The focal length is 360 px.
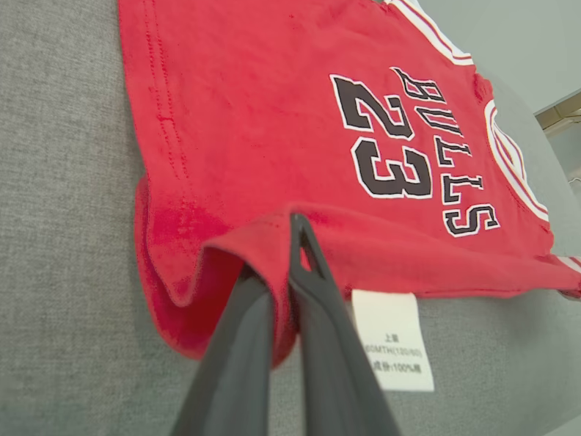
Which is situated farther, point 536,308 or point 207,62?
point 536,308

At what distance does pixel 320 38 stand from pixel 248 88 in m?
0.091

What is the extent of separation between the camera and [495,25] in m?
0.819

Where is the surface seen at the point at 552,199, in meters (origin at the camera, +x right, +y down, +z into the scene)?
(0.342, -0.025, 0.473)

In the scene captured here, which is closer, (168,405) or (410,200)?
(168,405)

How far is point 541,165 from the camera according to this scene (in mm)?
503

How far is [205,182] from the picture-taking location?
16.1 cm

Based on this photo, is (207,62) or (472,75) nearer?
(207,62)

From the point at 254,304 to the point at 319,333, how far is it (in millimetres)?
14

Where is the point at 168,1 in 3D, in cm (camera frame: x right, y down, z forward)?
(-6.5, -11.7, 18.3)

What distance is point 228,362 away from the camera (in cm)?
6.2

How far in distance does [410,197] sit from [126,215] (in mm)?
187

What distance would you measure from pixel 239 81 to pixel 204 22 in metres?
0.040

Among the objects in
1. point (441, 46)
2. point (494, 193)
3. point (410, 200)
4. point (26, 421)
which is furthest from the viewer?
point (441, 46)

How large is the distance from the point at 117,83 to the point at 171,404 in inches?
5.43

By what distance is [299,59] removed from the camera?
0.233 meters

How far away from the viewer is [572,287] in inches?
10.12

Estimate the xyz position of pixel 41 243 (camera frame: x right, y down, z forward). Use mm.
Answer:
(-89, 9, 122)

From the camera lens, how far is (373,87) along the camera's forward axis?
27.3cm

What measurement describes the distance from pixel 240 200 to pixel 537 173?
1.516ft

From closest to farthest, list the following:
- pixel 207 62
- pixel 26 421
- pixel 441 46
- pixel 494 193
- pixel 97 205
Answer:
1. pixel 26 421
2. pixel 97 205
3. pixel 207 62
4. pixel 494 193
5. pixel 441 46

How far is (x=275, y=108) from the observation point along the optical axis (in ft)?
0.671

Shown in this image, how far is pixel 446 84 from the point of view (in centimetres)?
35.8
